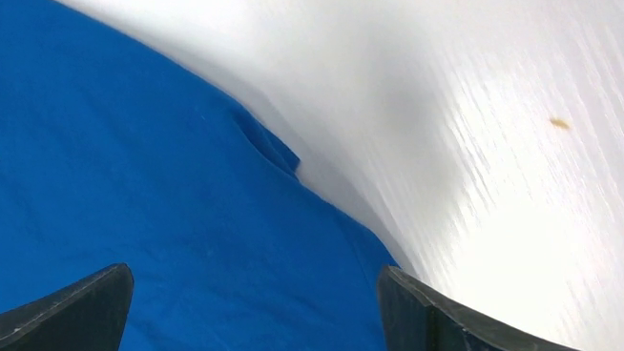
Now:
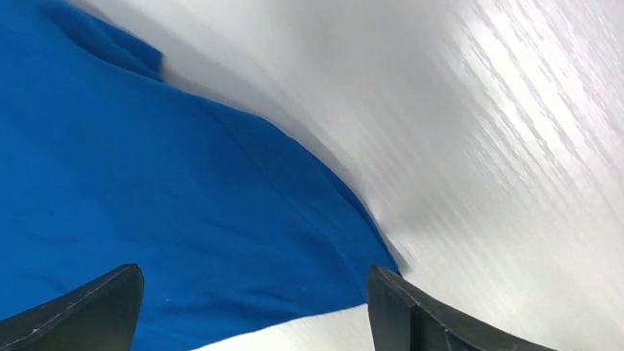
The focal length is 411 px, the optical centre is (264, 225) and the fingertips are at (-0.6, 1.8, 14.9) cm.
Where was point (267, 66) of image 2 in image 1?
[378, 184]
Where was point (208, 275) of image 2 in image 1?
[277, 338]
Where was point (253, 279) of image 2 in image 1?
out of view
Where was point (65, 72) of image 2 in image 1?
[216, 152]
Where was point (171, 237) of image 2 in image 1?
[253, 298]
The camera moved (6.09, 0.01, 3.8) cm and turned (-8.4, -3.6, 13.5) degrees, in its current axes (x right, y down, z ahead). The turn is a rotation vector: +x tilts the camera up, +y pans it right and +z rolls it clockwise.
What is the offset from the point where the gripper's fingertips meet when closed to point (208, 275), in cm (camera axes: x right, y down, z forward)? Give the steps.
Same point in image 1: (277, 338)
Lens distortion: small
With the camera's turn undone = (277, 338) rotated by (8.4, 3.6, -13.5) degrees = (321, 267)
Shift in x = 321 − 208 = 113 px
Pixels from centre = 321 − 264 = 57 px
Depth = (focal length × move right − pixels from centre × move ahead) ÷ shift = (411 × 6.09 − 57 × 3.8) ÷ 113 = (2502.99 − 216.6) ÷ 113 = 2286.39 ÷ 113 = 20.2 cm
Right of the camera = (x − centre x) × depth ÷ focal length = (208 − 264) × 20.2 ÷ 411 = -2.8 cm
Down from the camera = (y − centre y) × depth ÷ focal length = (275 − 225) × 20.2 ÷ 411 = 2.5 cm
Offset = (right, down, depth) − fingertips = (-2.8, 2.5, 20.2) − (-0.6, 1.8, 14.9) = (-2.2, 0.7, 5.3) cm
Is that point where the fingertips would close? no
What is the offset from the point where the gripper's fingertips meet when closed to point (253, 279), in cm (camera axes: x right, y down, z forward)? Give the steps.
Same point in image 1: out of view, so can't triangulate
Estimated depth ≈ 19.7 cm
Right of the camera = (x − centre x) × depth ÷ focal length = (253 − 264) × 19.7 ÷ 411 = -0.5 cm
Down from the camera = (y − centre y) × depth ÷ focal length = (279 − 225) × 19.7 ÷ 411 = 2.6 cm
Offset = (right, down, depth) − fingertips = (-0.5, 2.6, 19.7) − (-0.6, 1.8, 14.9) = (0.1, 0.8, 4.8) cm
Is that point where the fingertips would close? no
